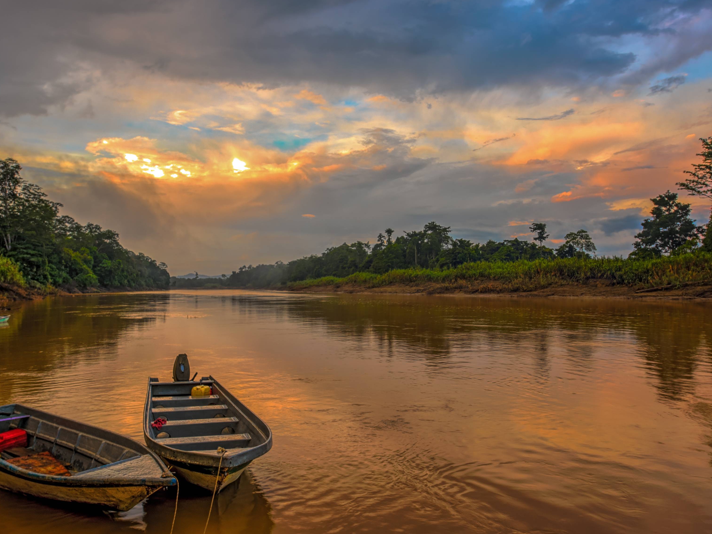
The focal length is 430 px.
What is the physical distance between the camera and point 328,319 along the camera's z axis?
28688 mm

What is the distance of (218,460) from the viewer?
4.57m

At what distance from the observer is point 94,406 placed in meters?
8.77

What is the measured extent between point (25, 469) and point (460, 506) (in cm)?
524

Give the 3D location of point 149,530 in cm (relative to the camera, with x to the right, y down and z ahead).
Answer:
(-226, 287, 458)

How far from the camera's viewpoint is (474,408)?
9.06m

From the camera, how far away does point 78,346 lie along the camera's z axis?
1645cm

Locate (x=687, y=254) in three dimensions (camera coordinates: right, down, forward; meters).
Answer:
(32.57, -1.24, 45.20)

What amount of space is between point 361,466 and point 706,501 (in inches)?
165

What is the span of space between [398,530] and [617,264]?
51.9 m

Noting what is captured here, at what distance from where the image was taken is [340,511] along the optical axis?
16.7 feet

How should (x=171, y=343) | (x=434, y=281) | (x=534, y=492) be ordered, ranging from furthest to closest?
(x=434, y=281) → (x=171, y=343) → (x=534, y=492)

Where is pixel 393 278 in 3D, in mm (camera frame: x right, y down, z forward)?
(6699, 2098, 79775)

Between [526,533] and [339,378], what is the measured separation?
7.34 metres

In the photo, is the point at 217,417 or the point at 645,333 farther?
the point at 645,333

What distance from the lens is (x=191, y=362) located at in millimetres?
14055

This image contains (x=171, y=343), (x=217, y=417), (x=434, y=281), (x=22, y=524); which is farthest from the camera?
(x=434, y=281)

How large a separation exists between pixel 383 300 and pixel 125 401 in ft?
151

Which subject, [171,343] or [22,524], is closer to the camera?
[22,524]

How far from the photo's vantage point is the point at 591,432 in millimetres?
7829

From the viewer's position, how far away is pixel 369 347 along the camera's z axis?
1674 cm

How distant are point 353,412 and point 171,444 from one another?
420 centimetres
